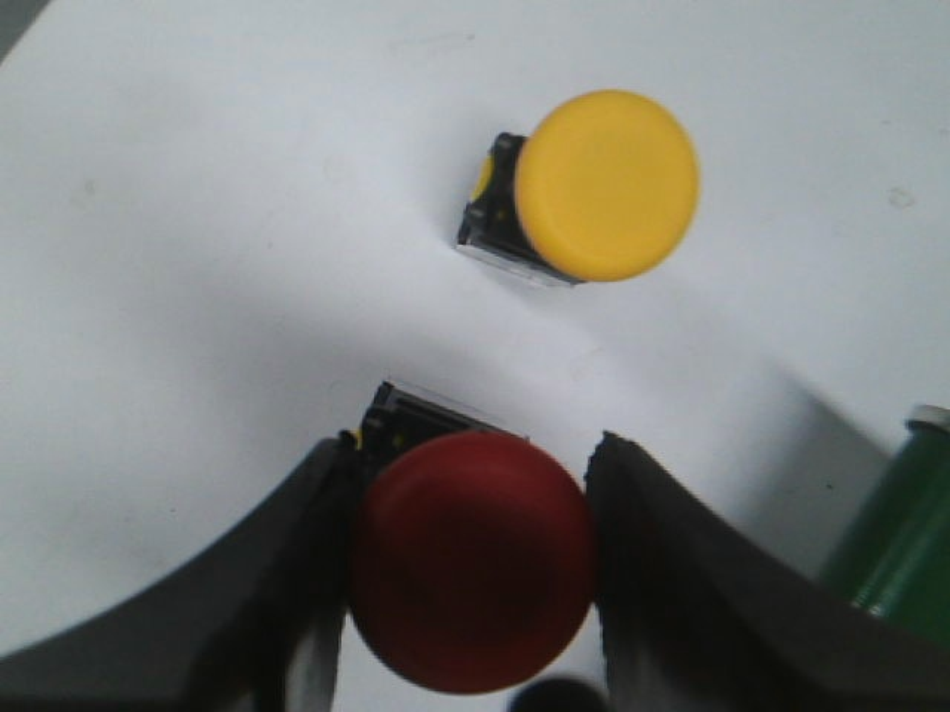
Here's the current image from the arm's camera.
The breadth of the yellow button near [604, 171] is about 38 millimetres.
